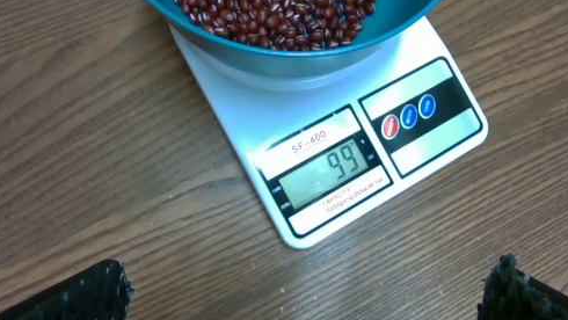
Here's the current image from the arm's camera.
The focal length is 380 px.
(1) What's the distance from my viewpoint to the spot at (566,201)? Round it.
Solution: That's 24 centimeters.
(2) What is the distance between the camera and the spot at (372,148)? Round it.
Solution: Its depth is about 23 centimeters.
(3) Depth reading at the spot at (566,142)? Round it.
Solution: Approximately 25 centimeters.
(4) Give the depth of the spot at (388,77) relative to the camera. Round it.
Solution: Approximately 23 centimeters.
